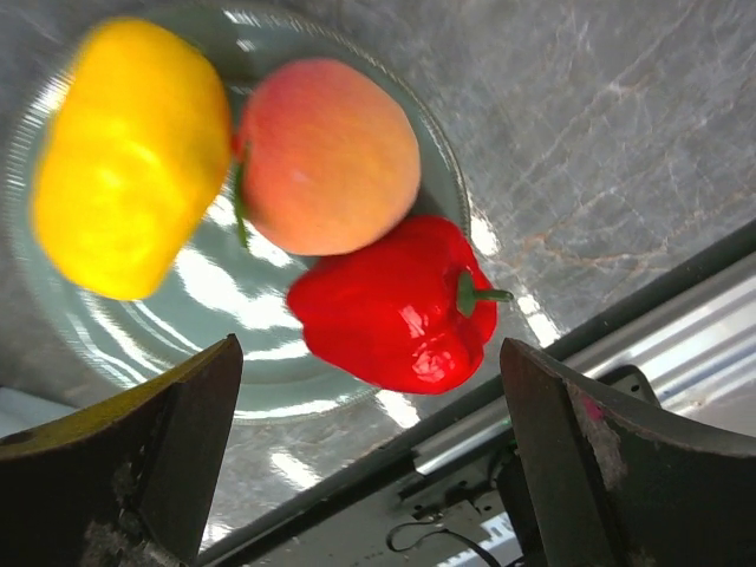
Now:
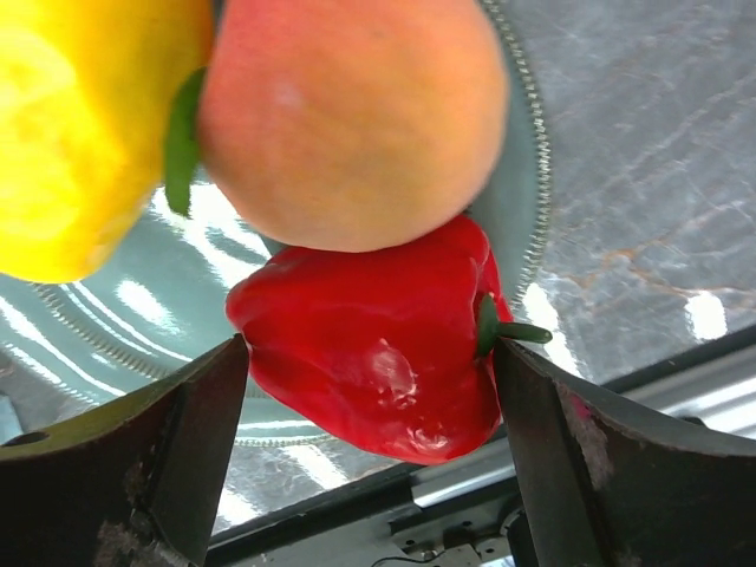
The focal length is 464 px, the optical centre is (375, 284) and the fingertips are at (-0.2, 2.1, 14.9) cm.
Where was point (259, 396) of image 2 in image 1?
[264, 383]
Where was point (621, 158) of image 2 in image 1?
[519, 168]
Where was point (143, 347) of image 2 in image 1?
[184, 349]
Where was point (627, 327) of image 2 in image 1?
[556, 295]
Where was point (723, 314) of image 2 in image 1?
[627, 275]
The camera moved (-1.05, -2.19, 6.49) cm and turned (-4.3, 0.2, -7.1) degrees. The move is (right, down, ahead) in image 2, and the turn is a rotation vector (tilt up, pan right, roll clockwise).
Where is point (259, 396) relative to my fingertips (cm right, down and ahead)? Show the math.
Match in image 1: (264, 383)
Lens distortion: small
Without the rotation = (264, 383) rotated by (4.3, -0.2, 7.1) degrees = (254, 333)
Parallax in y = 333 − 396 = -63 px
Pixels from centre = 333 − 284 = 49 px
Depth = (focal length × move down − pixels from centre × move ahead) ÷ parallax = (464 × (-2.19) − 49 × 6.49) ÷ (-63) = (-1016.16 − 318.01) ÷ (-63) = -1334.17 ÷ (-63) = 21.2 cm
Right of the camera = (x − centre x) × depth ÷ focal length = (259 − 375) × 21.2 ÷ 464 = -5.3 cm
Down from the camera = (y − centre y) × depth ÷ focal length = (396 − 284) × 21.2 ÷ 464 = 5.1 cm
Offset = (right, down, depth) − fingertips = (-5.3, 5.1, 21.2) − (-0.2, 2.1, 14.9) = (-5.1, 3.0, 6.3) cm
Between the fingers? no
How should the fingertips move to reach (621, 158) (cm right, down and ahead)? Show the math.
Match in image 1: (519, 168)
Lens distortion: small
Without the rotation = (519, 168) rotated by (4.3, -0.2, 7.1) degrees = (536, 150)
Parallax in x = 536 − 621 = -85 px
Pixels from centre = 536 − 375 = 161 px
Depth = (focal length × move right − pixels from centre × move ahead) ÷ parallax = (464 × (-1.05) − 161 × 6.49) ÷ (-85) = (-487.2 − 1044.89) ÷ (-85) = -1532.09 ÷ (-85) = 18.0 cm
Right of the camera ≈ 9.7 cm
Down from the camera ≈ -4.9 cm
Offset = (right, down, depth) − fingertips = (9.7, -4.9, 18.0) − (-0.2, 2.1, 14.9) = (9.9, -7.0, 3.1) cm
Between the fingers? no
